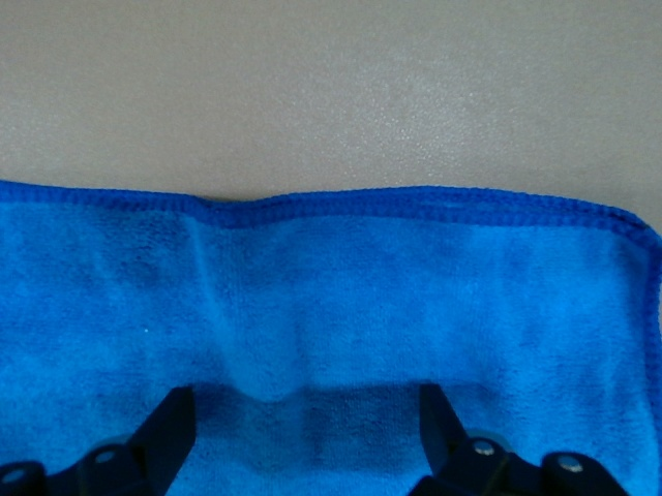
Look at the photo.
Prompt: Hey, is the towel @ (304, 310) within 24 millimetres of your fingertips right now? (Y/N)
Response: N

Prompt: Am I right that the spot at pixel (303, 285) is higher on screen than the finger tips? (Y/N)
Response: Y

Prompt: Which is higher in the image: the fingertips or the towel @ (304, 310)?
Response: the towel @ (304, 310)

